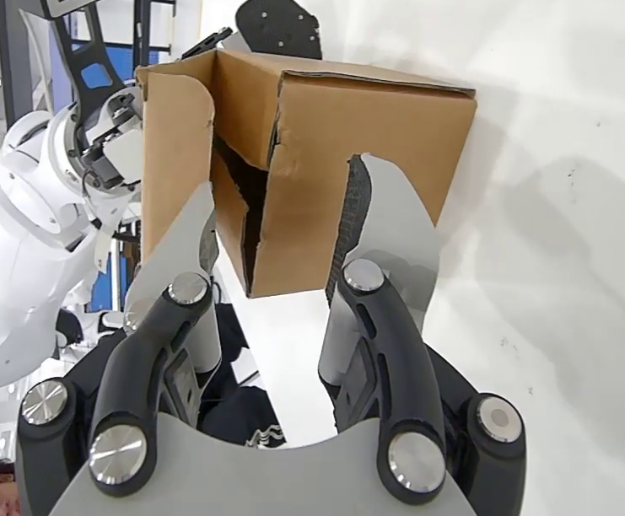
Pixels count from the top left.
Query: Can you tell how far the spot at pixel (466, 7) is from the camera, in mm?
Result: 145 mm.
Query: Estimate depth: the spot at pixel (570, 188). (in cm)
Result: Estimated at 12.5 cm.
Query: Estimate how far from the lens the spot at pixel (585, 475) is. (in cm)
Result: I'd estimate 13.4 cm.
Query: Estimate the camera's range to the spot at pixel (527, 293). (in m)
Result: Somewhere near 0.144 m.
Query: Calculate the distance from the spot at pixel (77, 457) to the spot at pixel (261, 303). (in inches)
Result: About 12.5 in.
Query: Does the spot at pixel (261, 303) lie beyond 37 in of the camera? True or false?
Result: False.
